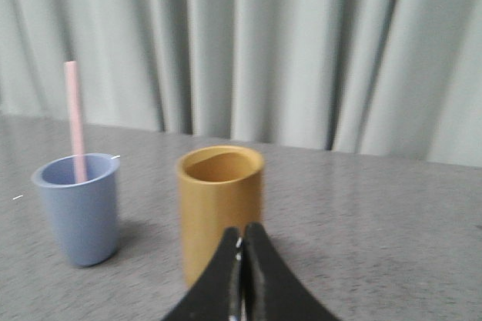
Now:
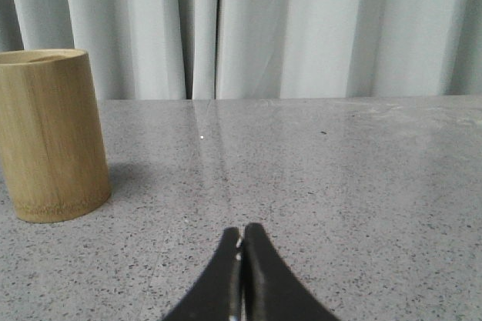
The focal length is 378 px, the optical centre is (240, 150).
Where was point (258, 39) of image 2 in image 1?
[415, 98]
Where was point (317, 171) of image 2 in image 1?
[477, 290]
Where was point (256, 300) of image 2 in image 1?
on the gripper
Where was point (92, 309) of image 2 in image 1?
out of view
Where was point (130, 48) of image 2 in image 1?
[281, 96]
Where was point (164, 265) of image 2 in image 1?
out of view
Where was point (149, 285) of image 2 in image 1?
out of view
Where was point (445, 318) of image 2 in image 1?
out of view
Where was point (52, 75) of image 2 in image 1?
[238, 192]
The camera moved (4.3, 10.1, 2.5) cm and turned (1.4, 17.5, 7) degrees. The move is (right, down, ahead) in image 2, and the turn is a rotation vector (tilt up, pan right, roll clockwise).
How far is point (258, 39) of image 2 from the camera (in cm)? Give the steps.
Match in image 1: (415, 98)
Lens distortion: small
Corrected for the turn = (415, 98) rotated by (-1.4, -17.5, -7) degrees = (282, 99)
Parallax in y = 99 - 39 = 60 px
Pixels from centre = 99 - 150 = -51 px
Depth = (focal length · move down - pixels from centre · move ahead) / parallax = (378 · 10.1 - (-51) · 2.5) / 60 = (3817.8 - (-127.5)) / 60 = 3945.3 / 60 = 65.8 cm
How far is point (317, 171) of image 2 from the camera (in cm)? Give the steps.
Match in image 1: (477, 290)
Lens distortion: small
Corrected for the turn = (477, 290) rotated by (-1.4, -17.5, -7) degrees = (353, 262)
Parallax in y = 262 - 171 = 91 px
Pixels from centre = 262 - 150 = 112 px
Depth = (focal length · move down - pixels from centre · move ahead) / parallax = (378 · 10.1 - 112 · 2.5) / 91 = (3817.8 - 280) / 91 = 3537.8 / 91 = 38.9 cm
